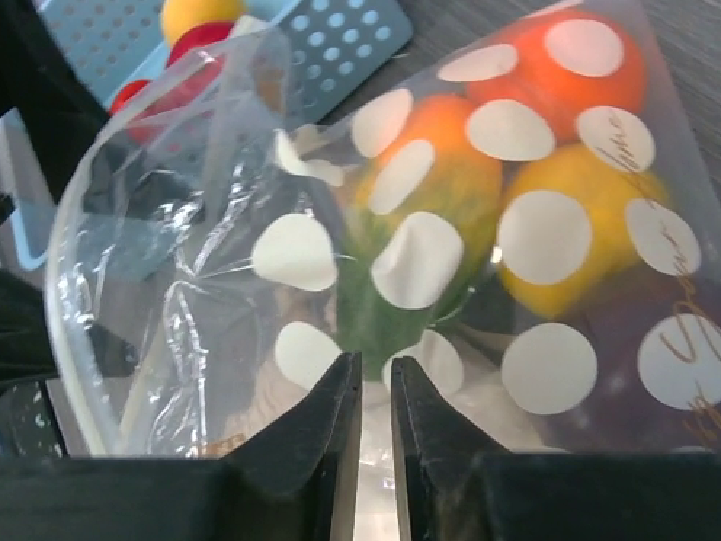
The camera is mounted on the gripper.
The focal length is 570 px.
The estimated depth of point (x=646, y=179) from the camera is 0.198 m.
Point (x=207, y=224) sits 0.192 m from the camera.
Measured from the camera, point (x=372, y=166) is 0.208 m away.
Point (x=410, y=92) appears at a camera distance of 0.224 m.
Comparing point (x=464, y=58) with point (x=524, y=293), the object at greater depth is point (x=464, y=58).
